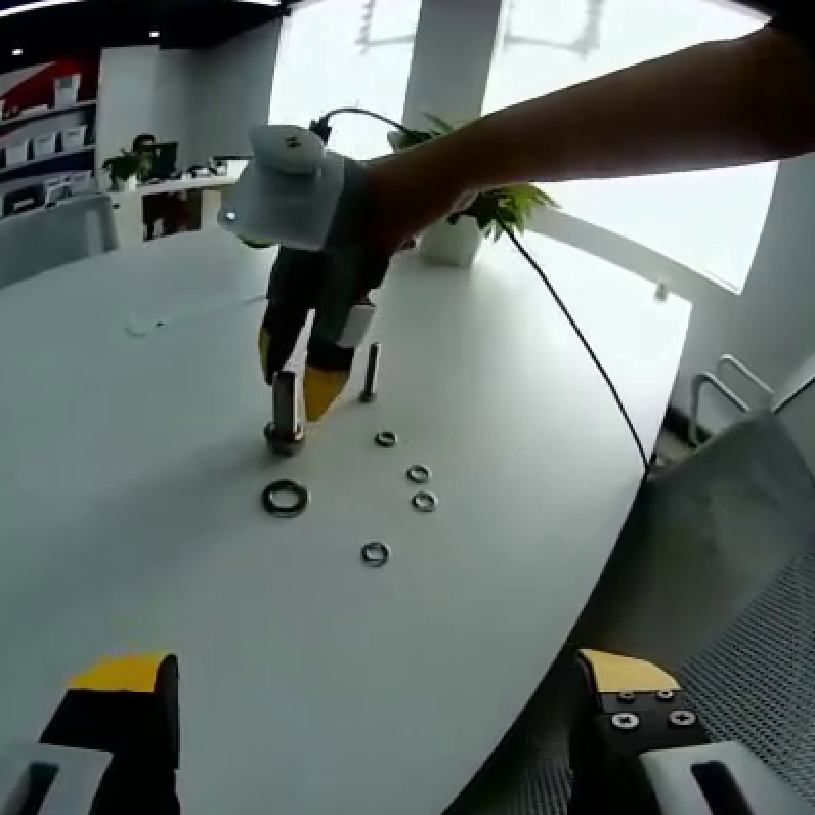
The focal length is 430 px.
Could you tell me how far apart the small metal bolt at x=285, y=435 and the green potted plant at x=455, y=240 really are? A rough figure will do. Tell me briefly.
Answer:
Looks like 30in.
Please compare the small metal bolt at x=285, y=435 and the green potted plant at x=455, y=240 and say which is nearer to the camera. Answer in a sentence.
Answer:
The small metal bolt is closest.
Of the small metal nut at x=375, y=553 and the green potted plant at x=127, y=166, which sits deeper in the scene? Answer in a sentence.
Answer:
The green potted plant is the more distant one.
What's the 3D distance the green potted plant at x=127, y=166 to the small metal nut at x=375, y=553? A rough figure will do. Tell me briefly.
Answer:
Roughly 140in in a straight line.
